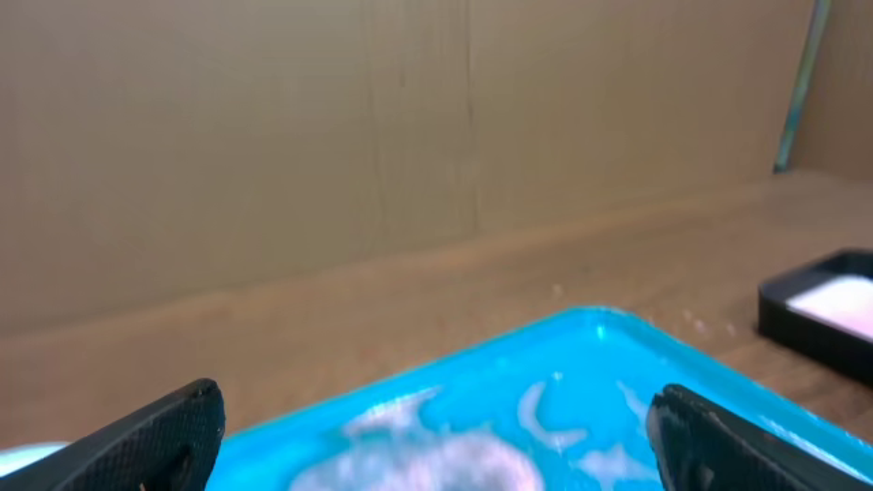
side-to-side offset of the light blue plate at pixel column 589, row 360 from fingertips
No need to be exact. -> Centering the tool tip on the light blue plate at pixel column 589, row 360 calls for a sideways translation of 5in to the right.
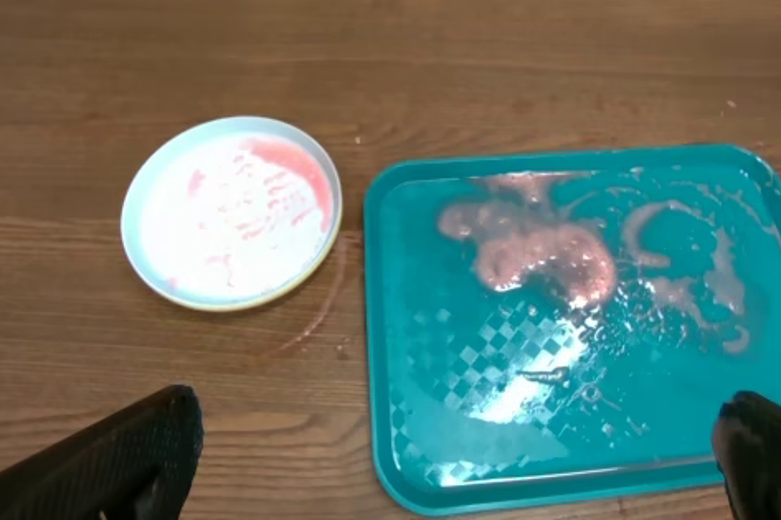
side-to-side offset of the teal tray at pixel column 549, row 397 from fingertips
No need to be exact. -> Centering the tool tip on the teal tray at pixel column 549, row 397 calls for a sideways translation of 3in to the right.
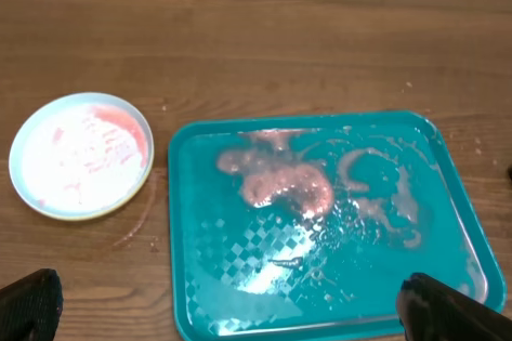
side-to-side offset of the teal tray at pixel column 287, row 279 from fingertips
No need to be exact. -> Centering the tool tip on the teal tray at pixel column 287, row 279 calls for a sideways translation of 3in to the right.
